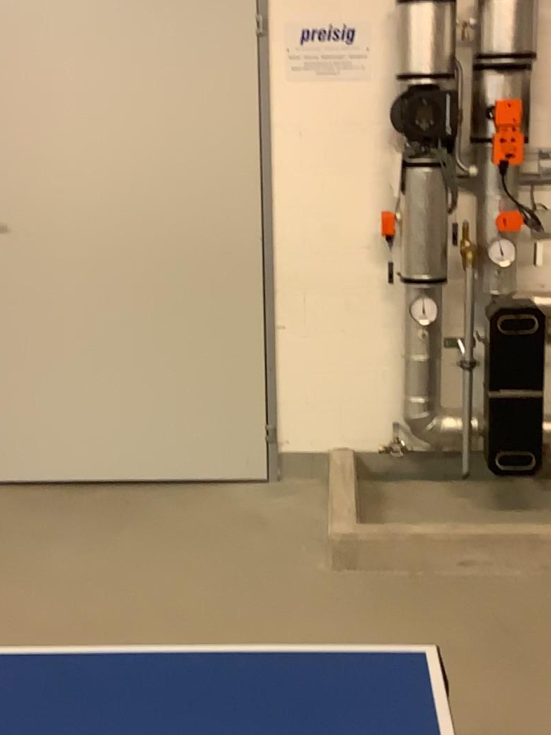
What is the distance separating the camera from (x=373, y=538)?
3657 millimetres

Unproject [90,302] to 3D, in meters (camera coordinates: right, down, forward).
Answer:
(-0.69, -0.24, 4.15)

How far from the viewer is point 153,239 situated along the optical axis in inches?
160

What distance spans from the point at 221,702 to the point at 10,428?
3.05 metres

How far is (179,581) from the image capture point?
3466mm

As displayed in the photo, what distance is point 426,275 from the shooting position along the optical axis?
3915mm

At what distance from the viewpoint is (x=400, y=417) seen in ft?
14.0

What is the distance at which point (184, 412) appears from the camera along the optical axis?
13.9 ft

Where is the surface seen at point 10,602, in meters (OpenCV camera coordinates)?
(-0.78, 0.69, 3.36)

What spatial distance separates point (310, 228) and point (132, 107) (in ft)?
2.52

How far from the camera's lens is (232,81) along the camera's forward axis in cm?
391

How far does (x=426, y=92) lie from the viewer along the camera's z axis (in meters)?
3.73

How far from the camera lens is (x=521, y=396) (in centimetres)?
396

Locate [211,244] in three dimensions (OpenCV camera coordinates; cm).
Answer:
(-24, -45, 407)
